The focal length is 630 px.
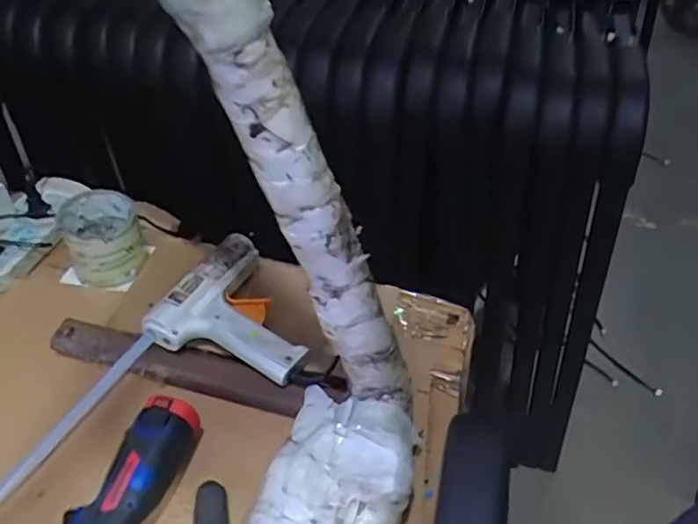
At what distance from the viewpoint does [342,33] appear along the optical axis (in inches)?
42.17

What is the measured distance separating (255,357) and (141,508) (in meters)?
0.18

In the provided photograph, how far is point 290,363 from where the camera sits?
64.5cm

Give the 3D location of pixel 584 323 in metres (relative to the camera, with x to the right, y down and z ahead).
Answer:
(0.539, 0.140, 1.455)

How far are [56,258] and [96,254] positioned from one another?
4.20 inches

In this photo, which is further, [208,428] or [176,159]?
[176,159]

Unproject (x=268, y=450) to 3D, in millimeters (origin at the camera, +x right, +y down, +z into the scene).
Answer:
(-76, 178, 601)

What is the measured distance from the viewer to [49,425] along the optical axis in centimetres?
62.9

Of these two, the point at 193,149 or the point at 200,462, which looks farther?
the point at 193,149

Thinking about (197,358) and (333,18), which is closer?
(197,358)

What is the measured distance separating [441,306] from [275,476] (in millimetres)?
313

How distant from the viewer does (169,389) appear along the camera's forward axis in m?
0.65

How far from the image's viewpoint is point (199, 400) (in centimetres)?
64.0

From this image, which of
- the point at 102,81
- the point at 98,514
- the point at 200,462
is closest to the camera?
the point at 98,514

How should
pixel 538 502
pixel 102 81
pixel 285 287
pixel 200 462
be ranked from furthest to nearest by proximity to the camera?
pixel 538 502, pixel 102 81, pixel 285 287, pixel 200 462

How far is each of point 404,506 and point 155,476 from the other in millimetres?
213

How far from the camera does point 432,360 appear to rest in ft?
2.32

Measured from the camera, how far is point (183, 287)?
0.70 metres

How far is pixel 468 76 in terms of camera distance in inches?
41.87

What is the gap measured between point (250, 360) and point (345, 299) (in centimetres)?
16.3

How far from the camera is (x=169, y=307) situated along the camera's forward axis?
67.9 cm

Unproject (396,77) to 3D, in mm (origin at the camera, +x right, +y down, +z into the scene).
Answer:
(80, -314, 1082)

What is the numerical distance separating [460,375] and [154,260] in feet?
1.33
